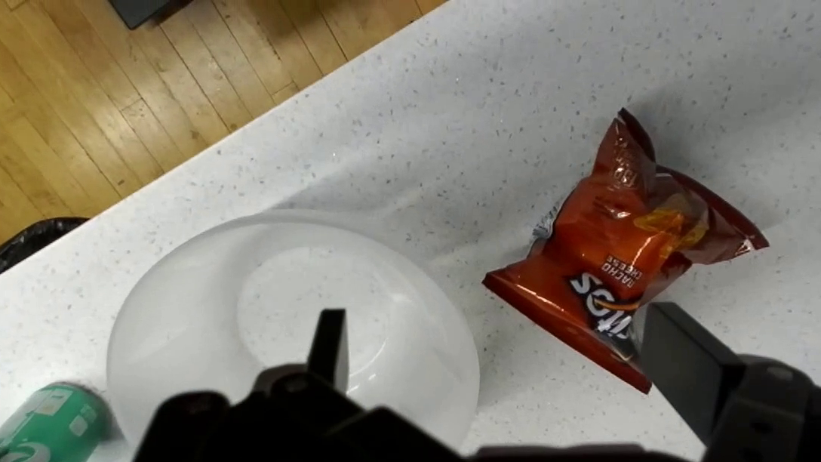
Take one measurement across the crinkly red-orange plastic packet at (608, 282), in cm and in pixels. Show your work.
True size ~ 12.1 cm
Endpoints: (561, 340), (693, 179)
Apparent size = sqrt((693 - 561)**2 + (340 - 179)**2) = 208 px
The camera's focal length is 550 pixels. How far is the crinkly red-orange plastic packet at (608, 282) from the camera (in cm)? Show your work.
Depth = focal length * true size / apparent size = 550 * 12.1 / 208 = 32.0 cm
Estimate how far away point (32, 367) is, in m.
0.393
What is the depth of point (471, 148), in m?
0.343
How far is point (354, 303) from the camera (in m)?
0.380
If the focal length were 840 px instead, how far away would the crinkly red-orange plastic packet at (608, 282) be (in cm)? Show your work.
Depth = focal length * true size / apparent size = 840 * 12.1 / 208 = 48.9 cm
